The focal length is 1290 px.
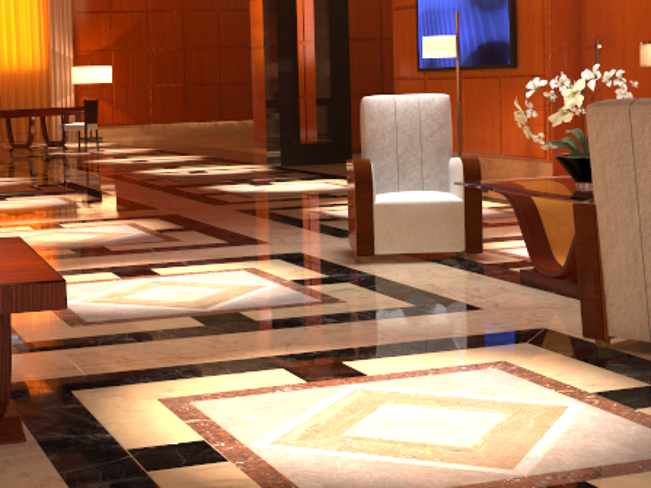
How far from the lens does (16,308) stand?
3531mm

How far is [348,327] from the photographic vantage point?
564cm

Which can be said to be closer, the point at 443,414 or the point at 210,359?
the point at 443,414

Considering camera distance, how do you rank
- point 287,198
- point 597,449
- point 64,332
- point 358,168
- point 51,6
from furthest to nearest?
point 51,6 > point 287,198 > point 358,168 > point 64,332 > point 597,449

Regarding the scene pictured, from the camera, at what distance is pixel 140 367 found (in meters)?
4.90

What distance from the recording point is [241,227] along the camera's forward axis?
31.3ft

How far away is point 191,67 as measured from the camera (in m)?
27.6

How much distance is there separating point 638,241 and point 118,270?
3535 mm

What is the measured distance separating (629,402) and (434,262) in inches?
129

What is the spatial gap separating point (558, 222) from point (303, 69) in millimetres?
12828

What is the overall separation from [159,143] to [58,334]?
18.4 m

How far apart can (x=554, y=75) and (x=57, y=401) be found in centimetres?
847

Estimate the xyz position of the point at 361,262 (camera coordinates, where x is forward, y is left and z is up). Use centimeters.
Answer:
(758, -21, -11)

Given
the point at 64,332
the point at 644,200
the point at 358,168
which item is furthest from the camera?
the point at 358,168

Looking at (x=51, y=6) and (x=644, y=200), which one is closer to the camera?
(x=644, y=200)

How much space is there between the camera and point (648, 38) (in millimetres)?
11188

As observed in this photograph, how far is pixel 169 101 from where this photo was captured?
2746 centimetres

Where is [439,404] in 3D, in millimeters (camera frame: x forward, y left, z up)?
(4297, -367, -520)

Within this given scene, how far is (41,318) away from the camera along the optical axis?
19.6 feet

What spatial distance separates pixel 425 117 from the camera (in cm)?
792

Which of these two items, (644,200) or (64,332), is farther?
(64,332)

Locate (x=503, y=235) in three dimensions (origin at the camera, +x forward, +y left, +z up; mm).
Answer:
(8741, -1179, 64)

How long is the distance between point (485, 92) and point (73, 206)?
14.2 ft
